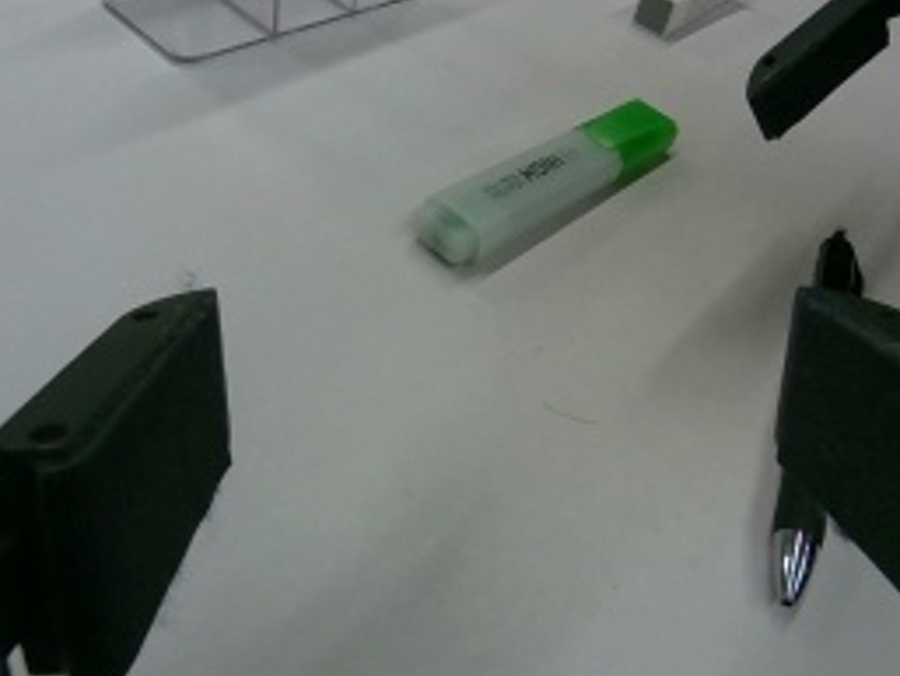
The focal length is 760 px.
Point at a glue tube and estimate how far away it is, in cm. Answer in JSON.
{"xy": [485, 215], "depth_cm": 22.6}
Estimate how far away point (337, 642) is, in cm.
14.7
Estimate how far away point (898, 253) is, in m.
0.277
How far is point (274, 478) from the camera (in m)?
0.169
